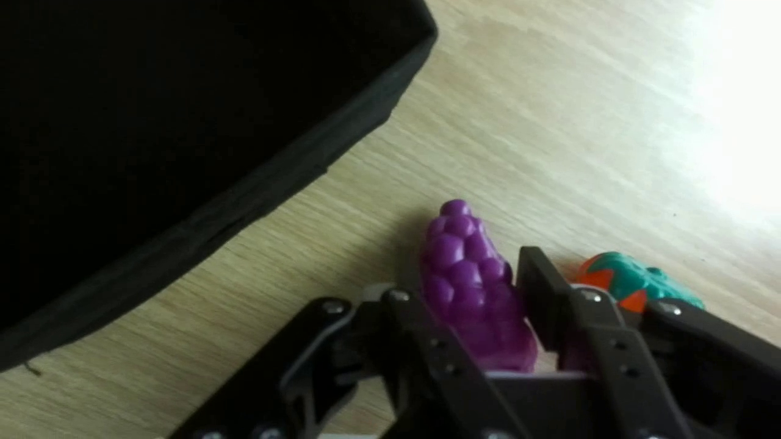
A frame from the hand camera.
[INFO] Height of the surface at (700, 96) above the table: 0.0 inches
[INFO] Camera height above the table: 7.0 inches
